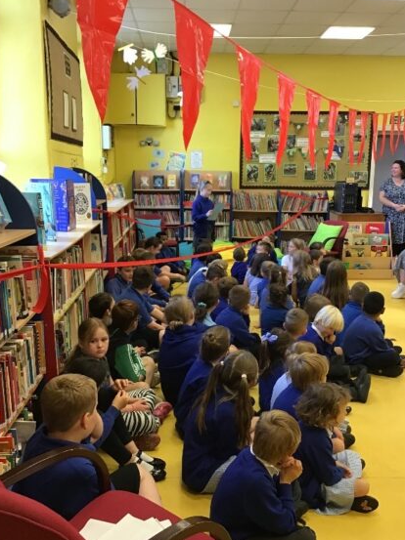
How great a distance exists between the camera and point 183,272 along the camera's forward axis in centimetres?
713

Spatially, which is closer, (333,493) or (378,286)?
(333,493)

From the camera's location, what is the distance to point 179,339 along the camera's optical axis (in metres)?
3.20

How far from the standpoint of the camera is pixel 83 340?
2.86m

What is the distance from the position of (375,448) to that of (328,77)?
24.9 feet

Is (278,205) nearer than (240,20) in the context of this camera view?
No

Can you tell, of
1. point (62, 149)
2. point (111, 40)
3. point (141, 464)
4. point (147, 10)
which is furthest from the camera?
point (147, 10)

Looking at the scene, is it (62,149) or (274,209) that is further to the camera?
(274,209)

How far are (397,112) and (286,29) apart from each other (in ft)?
8.37

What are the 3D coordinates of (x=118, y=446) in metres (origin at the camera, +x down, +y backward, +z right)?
(0.84, -2.48, -0.40)

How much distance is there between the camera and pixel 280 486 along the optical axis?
1972 mm

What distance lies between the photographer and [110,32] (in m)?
2.10

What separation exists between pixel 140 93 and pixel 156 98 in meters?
0.26

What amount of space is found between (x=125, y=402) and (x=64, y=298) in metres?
1.06

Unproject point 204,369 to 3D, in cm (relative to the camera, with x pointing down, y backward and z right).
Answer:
(52, -275, 1)

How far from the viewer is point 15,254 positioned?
8.52ft

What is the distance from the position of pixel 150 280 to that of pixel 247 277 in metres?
1.56

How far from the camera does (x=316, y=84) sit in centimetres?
910

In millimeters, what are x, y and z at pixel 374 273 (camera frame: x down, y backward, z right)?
(57, -7585, 2489)

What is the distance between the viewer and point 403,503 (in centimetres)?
243

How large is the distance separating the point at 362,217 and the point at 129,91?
13.9 feet

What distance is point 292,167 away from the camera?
927 cm

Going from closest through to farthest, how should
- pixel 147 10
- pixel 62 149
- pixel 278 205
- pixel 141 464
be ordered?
1. pixel 141 464
2. pixel 62 149
3. pixel 147 10
4. pixel 278 205
